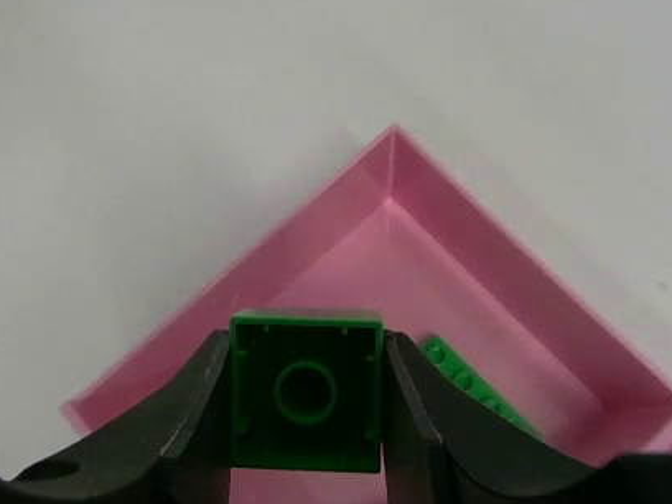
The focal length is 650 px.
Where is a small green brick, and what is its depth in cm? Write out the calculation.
Location: (305, 368)
Edge pixels: (304, 469), (307, 312)
Size in the image = √((307 - 304)² + (469 - 312)²) = 157 px
Real size ≈ 3.1 cm
Depth = focal length × real size / size in the image = 650 × 3.1 / 157 = 12.8 cm
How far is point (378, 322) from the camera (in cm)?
13.2
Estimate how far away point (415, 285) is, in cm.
30.5
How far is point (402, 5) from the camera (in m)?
0.356
